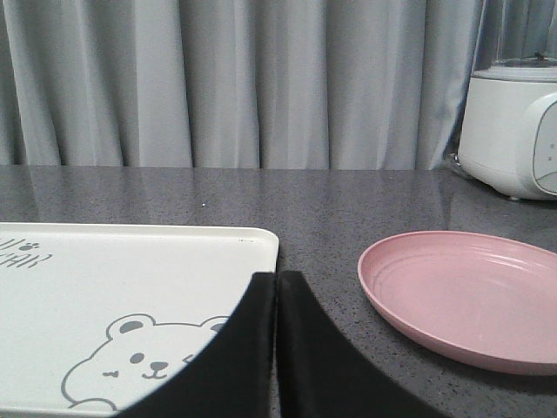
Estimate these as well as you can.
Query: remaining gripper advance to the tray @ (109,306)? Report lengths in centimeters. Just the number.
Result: 20.0
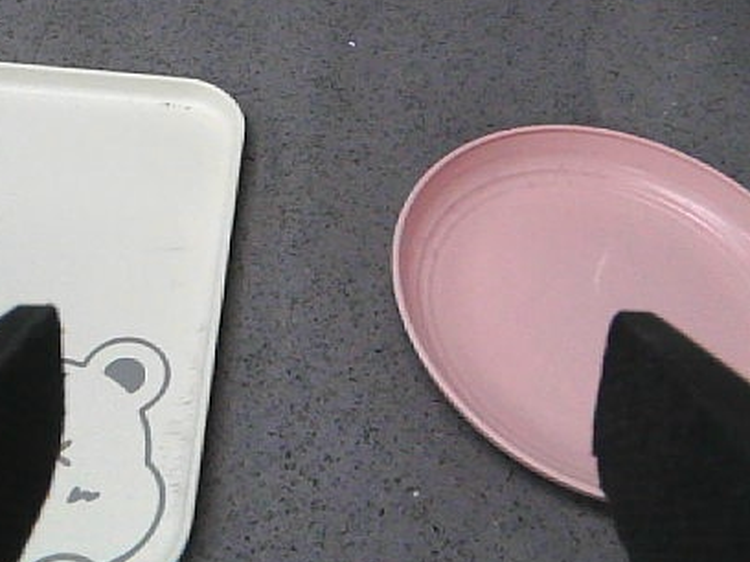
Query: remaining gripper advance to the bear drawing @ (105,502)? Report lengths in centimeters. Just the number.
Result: 16.3
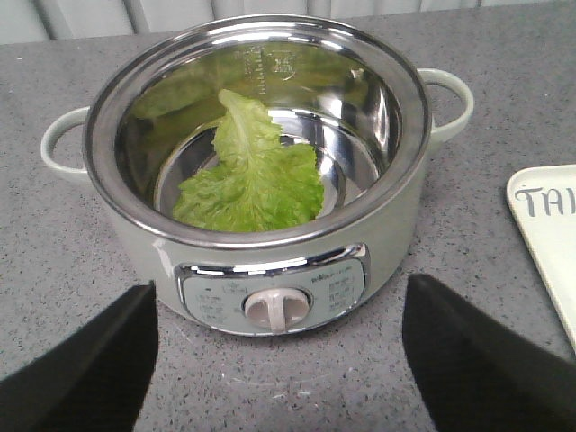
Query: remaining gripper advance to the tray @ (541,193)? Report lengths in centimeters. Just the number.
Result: 27.2
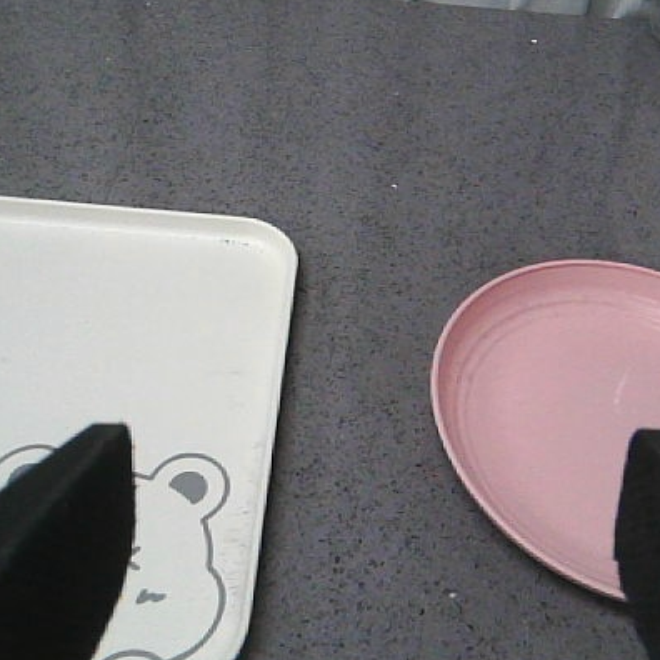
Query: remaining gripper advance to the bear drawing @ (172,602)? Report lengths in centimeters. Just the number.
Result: 16.2
